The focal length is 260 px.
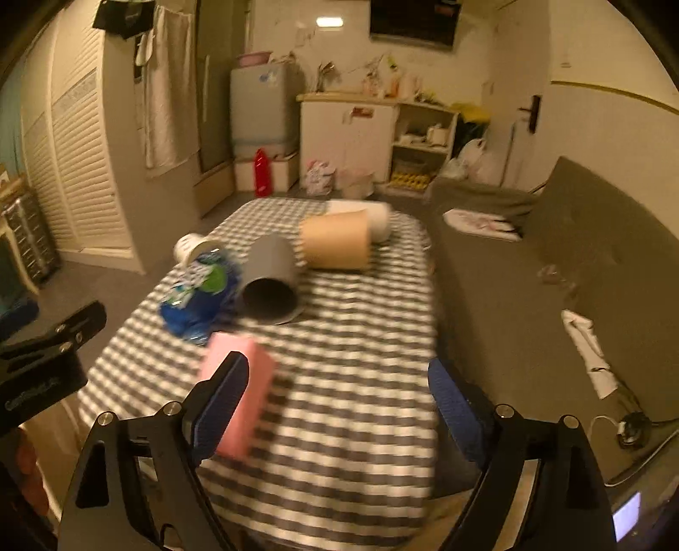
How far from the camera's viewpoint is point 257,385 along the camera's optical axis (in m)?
0.201

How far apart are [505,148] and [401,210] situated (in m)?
0.930

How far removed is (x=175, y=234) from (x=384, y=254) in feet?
4.692

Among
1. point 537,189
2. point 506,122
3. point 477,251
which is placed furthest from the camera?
point 506,122

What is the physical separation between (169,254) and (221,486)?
57.93 inches

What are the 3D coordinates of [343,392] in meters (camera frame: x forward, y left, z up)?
(0.232, -0.004, -0.101)

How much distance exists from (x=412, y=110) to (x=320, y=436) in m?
2.267

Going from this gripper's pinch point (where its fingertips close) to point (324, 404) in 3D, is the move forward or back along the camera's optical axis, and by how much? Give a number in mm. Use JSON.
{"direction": "forward", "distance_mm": 92}

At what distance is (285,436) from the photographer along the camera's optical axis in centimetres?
19.4

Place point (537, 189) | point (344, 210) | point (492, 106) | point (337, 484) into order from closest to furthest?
point (337, 484)
point (344, 210)
point (537, 189)
point (492, 106)

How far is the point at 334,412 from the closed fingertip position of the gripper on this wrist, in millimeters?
116

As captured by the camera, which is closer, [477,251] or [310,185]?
[477,251]

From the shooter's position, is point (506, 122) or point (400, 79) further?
point (400, 79)

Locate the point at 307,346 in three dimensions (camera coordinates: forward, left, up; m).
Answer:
(0.274, 0.035, -0.066)

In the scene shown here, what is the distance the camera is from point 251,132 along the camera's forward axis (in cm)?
170.5

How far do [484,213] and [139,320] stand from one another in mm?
1309

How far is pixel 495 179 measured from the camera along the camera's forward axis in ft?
5.163

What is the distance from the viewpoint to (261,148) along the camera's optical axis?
1.739 metres

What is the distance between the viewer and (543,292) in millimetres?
685

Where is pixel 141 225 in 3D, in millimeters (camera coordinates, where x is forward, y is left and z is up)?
(1042, 1014, 306)

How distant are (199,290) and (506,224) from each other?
124.1 centimetres

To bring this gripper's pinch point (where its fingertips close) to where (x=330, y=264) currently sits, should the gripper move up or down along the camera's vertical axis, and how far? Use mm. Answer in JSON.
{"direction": "up", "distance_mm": 64}

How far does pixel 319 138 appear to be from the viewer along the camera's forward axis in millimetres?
1803

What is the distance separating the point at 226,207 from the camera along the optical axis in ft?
5.768

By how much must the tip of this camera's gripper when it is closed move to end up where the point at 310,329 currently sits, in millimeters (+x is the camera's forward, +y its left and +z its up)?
(163, 34, -14)

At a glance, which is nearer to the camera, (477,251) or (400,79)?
(477,251)

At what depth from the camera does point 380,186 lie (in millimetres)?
1987
